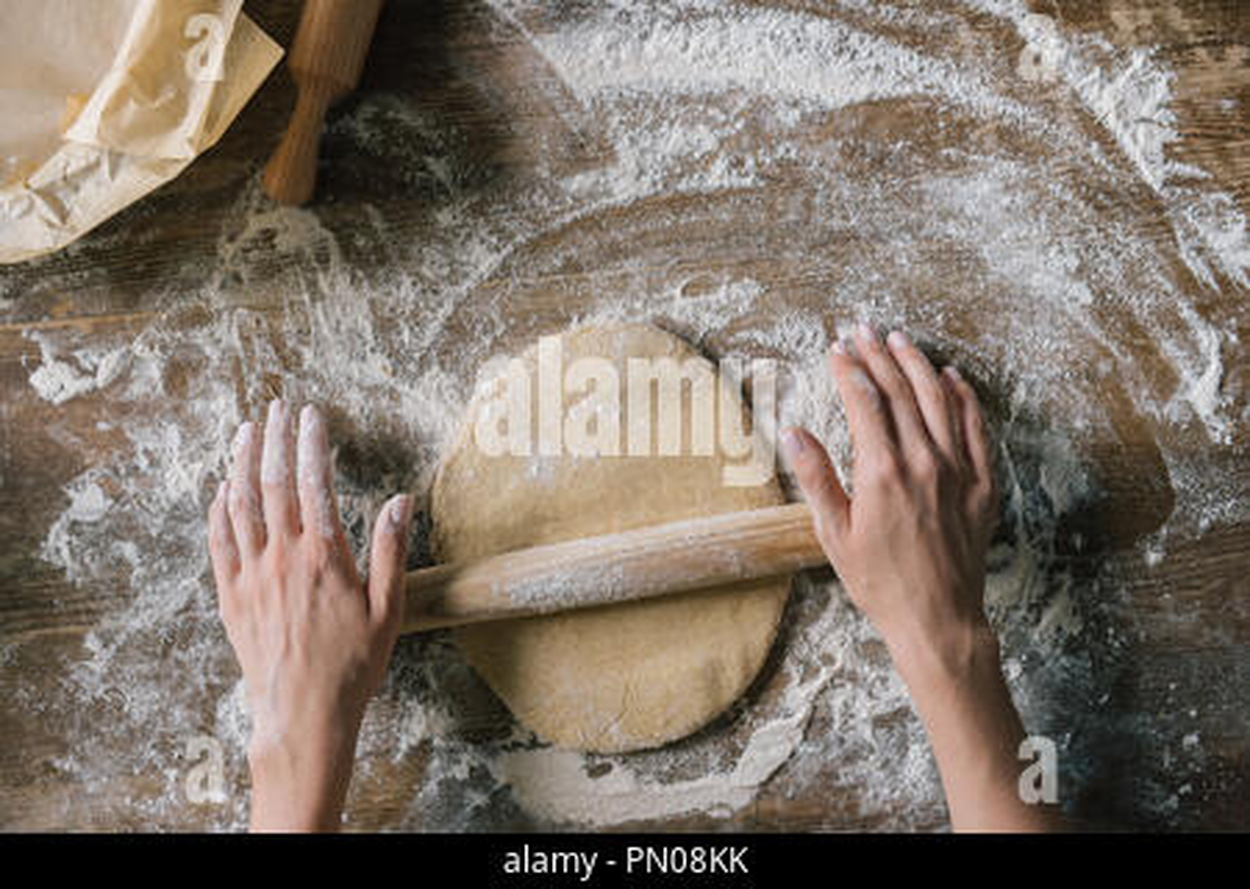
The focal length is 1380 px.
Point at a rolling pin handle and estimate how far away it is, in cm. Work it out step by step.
Pixel: (298, 151)
Opposite edges: (281, 201), (318, 90)
Size in the image = √((318 − 281)² + (201 − 90)²) = 117 px
Physical size ≈ 6.7 cm
Distance from the camera = focal length × physical size / size in the image = 1380 × 6.7 / 117 = 79.0 cm
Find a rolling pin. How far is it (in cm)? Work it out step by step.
Pixel: (615, 570)
Opposite edges: (409, 604), (815, 532)
Size in the image = √((815 − 409)² + (604 − 532)²) = 412 px
Physical size ≈ 22.8 cm
Distance from the camera = focal length × physical size / size in the image = 1380 × 22.8 / 412 = 76.4 cm
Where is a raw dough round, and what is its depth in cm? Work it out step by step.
Pixel: (606, 643)
Opposite edges: (534, 348), (656, 743)
Size in the image = √((656 − 534)² + (743 − 348)²) = 413 px
Physical size ≈ 23.7 cm
Distance from the camera = focal length × physical size / size in the image = 1380 × 23.7 / 413 = 79.2 cm
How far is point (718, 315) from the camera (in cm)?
81.2
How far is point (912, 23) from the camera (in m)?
0.811
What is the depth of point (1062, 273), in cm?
80.9
